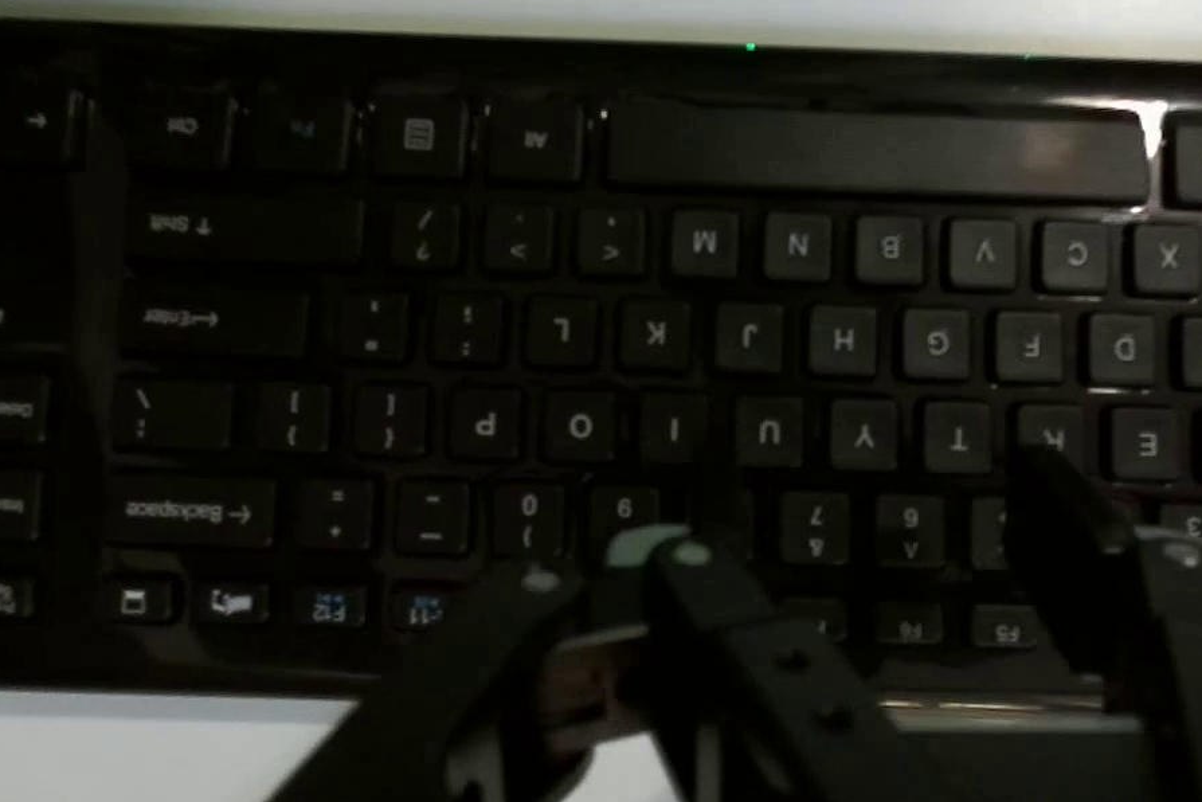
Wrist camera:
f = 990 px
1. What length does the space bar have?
About 10.9 centimetres.
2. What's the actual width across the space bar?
That'd be about 1.6 centimetres.
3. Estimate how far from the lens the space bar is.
Around 20.1 centimetres.
